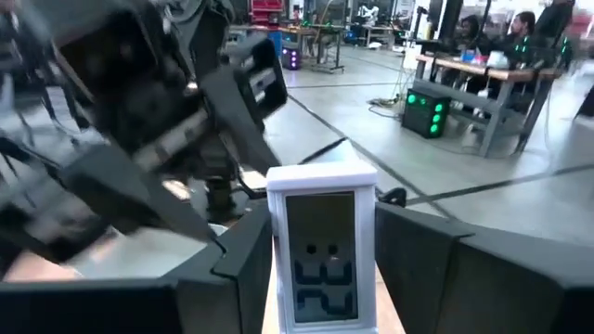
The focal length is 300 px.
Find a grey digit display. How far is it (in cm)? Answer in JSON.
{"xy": [320, 213], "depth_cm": 9.6}
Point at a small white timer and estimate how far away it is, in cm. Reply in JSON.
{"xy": [320, 193], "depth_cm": 9.5}
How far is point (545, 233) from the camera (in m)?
2.003
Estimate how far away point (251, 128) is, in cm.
16.5
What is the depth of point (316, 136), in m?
3.434
